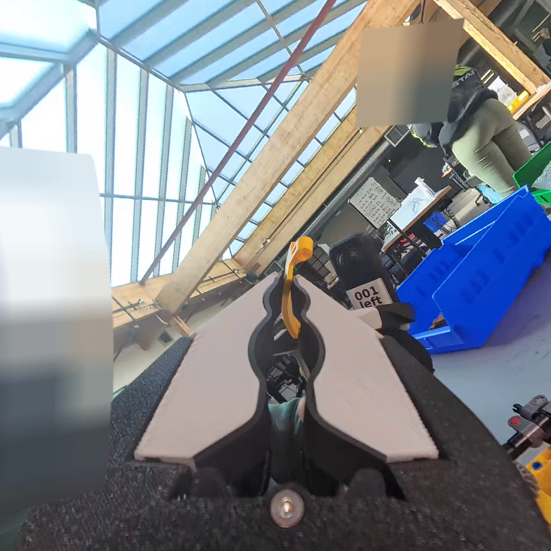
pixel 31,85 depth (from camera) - 169.4 in.
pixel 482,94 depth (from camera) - 62.1 in.
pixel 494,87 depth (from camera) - 178.9 in.
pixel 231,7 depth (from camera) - 217.7 in.
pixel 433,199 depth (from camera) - 106.9 in.
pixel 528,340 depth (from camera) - 13.7 in.
